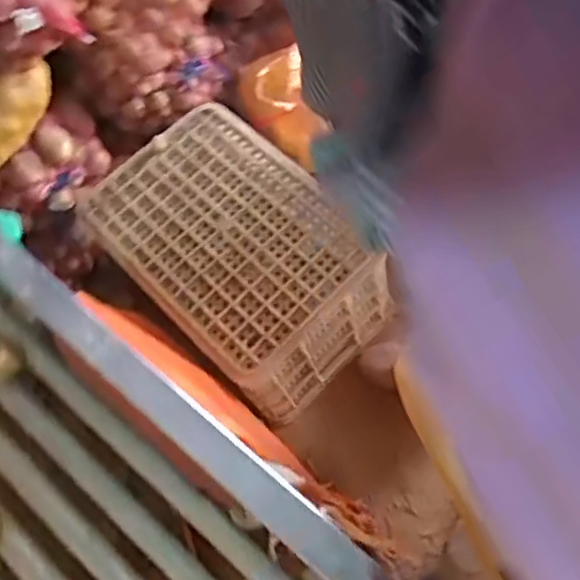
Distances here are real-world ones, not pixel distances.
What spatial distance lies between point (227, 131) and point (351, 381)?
1.934 ft

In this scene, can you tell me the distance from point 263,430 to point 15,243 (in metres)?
0.483

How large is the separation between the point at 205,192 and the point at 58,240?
0.426 m

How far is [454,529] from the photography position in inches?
46.40

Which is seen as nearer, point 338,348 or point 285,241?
point 285,241

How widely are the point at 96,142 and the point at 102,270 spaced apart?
1.068 ft

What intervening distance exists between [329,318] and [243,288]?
165mm

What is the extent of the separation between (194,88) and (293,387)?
0.753 m

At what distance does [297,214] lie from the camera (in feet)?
3.881

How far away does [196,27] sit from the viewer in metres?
1.449

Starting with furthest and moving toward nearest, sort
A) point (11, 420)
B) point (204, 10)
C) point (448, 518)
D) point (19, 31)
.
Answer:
point (204, 10) > point (448, 518) > point (19, 31) > point (11, 420)

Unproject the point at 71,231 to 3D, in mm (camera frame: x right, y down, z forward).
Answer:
(-495, -138, 1458)

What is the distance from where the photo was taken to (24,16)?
41.97 inches

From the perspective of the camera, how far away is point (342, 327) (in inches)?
48.85

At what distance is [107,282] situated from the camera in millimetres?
1541

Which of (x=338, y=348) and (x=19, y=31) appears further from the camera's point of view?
(x=338, y=348)

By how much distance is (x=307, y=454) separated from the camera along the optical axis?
4.102ft

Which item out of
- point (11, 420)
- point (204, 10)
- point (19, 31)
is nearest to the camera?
point (11, 420)

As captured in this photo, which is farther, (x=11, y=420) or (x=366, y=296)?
(x=366, y=296)

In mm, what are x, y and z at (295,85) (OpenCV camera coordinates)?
(12, -487, 1433)

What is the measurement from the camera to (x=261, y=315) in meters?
1.103

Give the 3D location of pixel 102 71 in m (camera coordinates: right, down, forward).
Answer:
(-0.408, -0.477, 1.347)

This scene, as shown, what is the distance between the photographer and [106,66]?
1.321m
